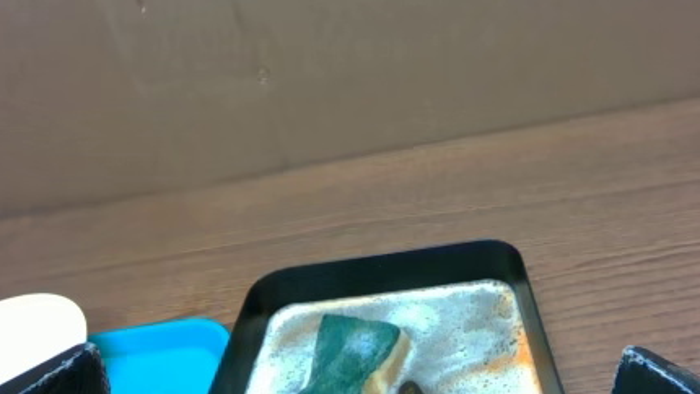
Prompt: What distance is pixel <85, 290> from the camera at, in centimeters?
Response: 51.7

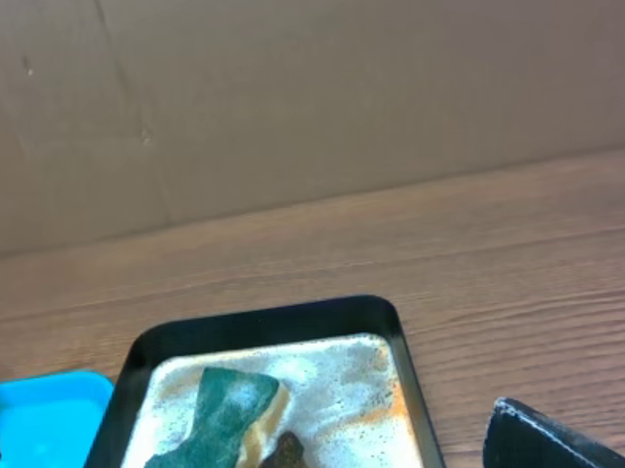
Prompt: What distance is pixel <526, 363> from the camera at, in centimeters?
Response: 34.7

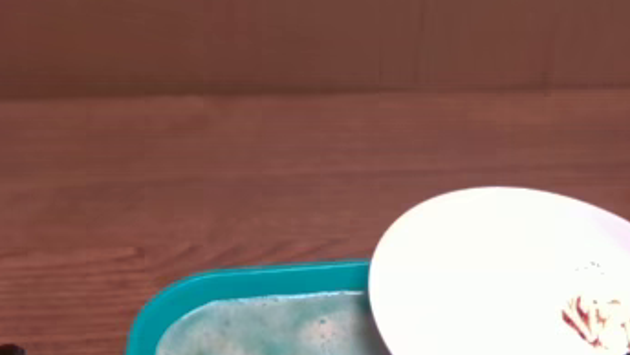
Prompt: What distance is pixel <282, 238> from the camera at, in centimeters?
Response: 41.0

